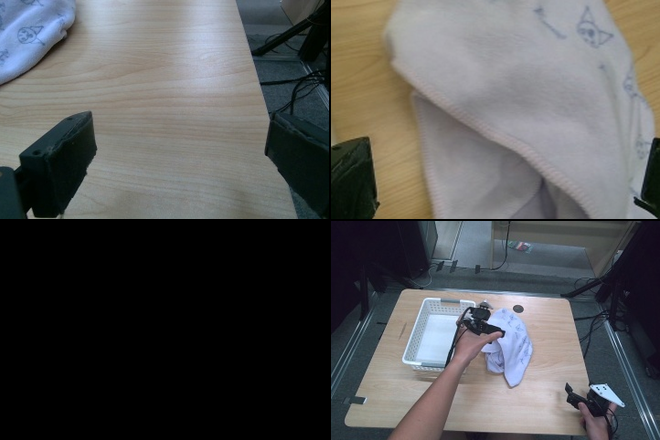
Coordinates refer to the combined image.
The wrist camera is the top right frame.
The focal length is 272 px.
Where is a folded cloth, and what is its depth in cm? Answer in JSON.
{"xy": [528, 117], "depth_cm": 15.7}
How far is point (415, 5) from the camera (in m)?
0.191
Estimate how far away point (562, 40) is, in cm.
16.8
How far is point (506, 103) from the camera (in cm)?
15.7
